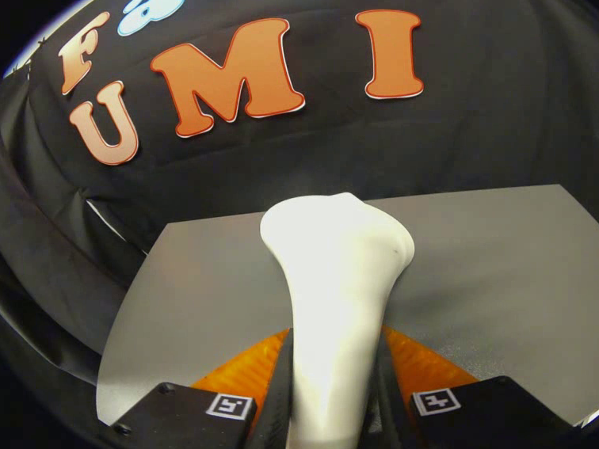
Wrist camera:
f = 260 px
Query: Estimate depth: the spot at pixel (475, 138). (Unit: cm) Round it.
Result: 64 cm
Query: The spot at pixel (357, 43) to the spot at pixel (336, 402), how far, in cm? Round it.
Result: 75 cm
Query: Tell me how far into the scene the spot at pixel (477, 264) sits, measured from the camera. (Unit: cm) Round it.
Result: 15 cm
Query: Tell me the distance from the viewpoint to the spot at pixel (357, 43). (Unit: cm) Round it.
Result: 48 cm
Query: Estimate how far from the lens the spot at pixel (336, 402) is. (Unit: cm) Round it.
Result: 8 cm
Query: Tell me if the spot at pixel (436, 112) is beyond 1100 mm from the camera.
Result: no
